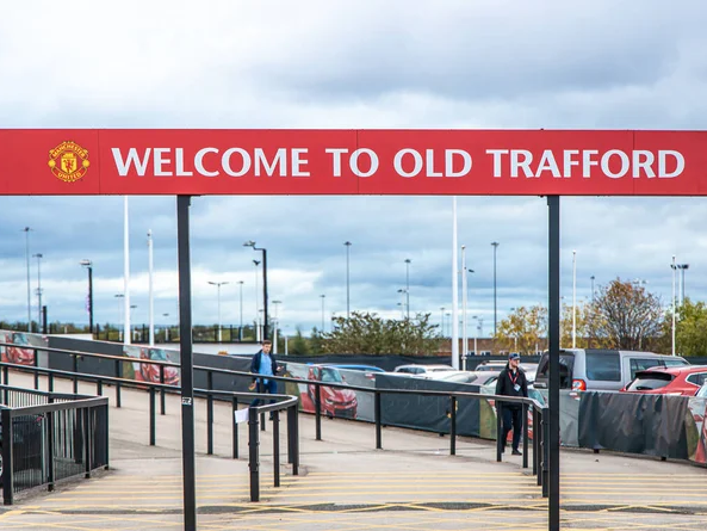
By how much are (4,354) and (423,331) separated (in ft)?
148

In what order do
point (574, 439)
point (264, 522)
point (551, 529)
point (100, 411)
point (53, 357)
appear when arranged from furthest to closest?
point (53, 357), point (574, 439), point (100, 411), point (264, 522), point (551, 529)

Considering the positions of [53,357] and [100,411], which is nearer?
[100,411]

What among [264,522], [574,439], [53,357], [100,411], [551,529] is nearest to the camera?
[551,529]

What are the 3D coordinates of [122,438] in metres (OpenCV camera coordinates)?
(-3.94, 2.94, 18.12)

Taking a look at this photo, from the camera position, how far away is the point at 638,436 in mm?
17211

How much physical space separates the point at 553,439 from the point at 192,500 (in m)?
2.97

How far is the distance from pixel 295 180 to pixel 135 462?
7945mm

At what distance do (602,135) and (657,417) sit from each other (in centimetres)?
919

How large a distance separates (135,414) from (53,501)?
9601mm

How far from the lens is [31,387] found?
88.3 feet

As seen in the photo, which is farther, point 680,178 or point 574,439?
point 574,439

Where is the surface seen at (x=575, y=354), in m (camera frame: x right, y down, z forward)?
(4.53, 1.83, 21.77)

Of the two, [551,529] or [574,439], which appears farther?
[574,439]

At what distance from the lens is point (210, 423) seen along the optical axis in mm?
16059

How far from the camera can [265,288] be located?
55992 mm

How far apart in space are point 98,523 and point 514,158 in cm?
532

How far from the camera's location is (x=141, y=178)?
8.65 m

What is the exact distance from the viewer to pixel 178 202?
871cm

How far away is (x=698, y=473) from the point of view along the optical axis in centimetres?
1506

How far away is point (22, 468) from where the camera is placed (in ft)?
39.3

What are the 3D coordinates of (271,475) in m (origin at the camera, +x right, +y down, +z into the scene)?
(-1.06, 2.70, 13.69)

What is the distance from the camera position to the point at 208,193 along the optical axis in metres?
8.65
